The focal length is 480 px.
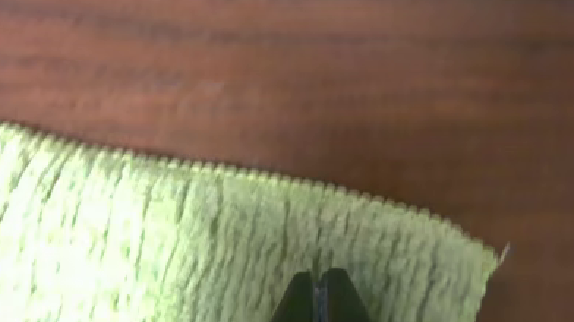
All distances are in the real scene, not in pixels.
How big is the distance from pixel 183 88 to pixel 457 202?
0.212ft

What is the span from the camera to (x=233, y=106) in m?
0.11

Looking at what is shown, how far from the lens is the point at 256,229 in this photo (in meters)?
0.10

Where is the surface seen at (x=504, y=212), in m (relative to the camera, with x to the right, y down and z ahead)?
(0.045, 0.011, 0.097)

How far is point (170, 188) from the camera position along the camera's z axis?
0.10 meters

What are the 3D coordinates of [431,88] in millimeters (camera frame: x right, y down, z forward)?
(31, -16, 101)

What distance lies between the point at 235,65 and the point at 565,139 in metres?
0.07

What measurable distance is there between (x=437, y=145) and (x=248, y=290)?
50 millimetres

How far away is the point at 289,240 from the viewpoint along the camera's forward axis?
0.10m

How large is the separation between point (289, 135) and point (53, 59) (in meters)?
0.06

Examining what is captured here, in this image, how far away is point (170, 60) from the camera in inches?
4.27

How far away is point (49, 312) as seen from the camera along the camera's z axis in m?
0.11

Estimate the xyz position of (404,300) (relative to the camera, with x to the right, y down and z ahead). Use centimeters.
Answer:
(2.4, 2.8, 9.7)

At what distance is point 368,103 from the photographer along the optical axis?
0.10 metres

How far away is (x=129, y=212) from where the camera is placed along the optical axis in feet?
0.34

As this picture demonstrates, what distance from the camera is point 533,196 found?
9.6 cm

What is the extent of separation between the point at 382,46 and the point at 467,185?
3.5 centimetres
